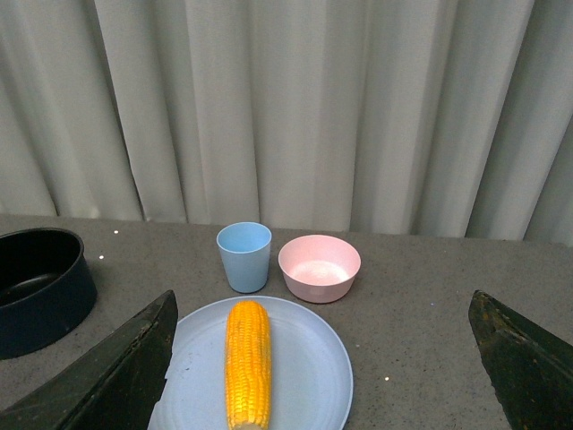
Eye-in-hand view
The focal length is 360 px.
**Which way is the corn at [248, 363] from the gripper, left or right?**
left

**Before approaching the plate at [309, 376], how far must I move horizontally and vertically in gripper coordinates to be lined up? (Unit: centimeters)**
1.7cm to the right / 28.3cm down

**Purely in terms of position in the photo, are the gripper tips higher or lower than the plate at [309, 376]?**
higher

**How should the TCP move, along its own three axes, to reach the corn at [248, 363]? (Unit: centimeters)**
4.8cm to the left / 24.1cm down / 16.6cm forward

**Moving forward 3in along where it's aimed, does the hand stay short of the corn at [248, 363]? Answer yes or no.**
yes

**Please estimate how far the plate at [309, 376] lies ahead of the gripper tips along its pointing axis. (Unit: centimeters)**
18.1cm

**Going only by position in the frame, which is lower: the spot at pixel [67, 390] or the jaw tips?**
the spot at pixel [67, 390]

